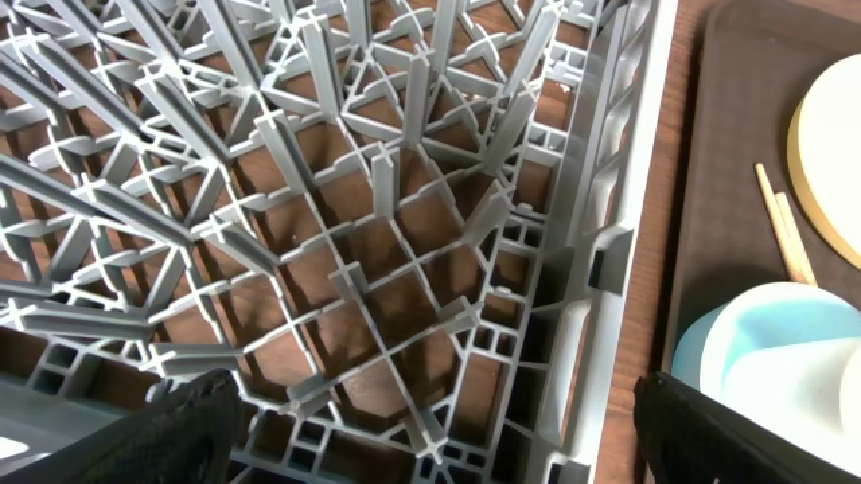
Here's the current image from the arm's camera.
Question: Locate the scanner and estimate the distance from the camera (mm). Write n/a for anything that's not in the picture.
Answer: n/a

Question: Give the pixel coordinates of a chopstick. Write n/a for anything that's not in the picture.
Answer: [783, 222]

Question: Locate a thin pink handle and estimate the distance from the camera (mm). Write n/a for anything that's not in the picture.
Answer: n/a

Question: Give the lateral move that would center the gripper on the blue bowl located at [739, 327]. [mm] Tell me briefly. Write n/a for anything that's not in the picture.
Answer: 178 mm to the right or so.

